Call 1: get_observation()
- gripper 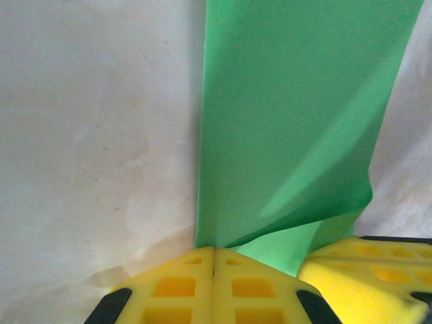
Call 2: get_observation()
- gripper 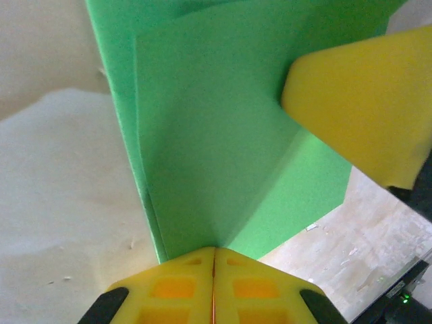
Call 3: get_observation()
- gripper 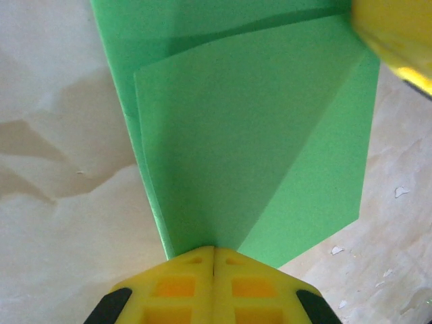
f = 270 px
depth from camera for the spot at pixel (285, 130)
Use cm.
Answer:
8.9 cm
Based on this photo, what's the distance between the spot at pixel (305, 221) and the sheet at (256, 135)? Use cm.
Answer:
5.2 cm
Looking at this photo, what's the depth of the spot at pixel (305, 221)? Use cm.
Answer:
11.4 cm
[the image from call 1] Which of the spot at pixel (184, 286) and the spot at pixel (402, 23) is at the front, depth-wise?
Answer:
The spot at pixel (184, 286)
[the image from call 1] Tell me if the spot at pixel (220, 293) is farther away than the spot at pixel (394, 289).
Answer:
No
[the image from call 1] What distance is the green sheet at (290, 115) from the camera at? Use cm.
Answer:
8.8 cm
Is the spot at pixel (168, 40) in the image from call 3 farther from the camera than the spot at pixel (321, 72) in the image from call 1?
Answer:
No
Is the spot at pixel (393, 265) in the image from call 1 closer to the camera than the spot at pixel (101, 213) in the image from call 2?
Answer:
No
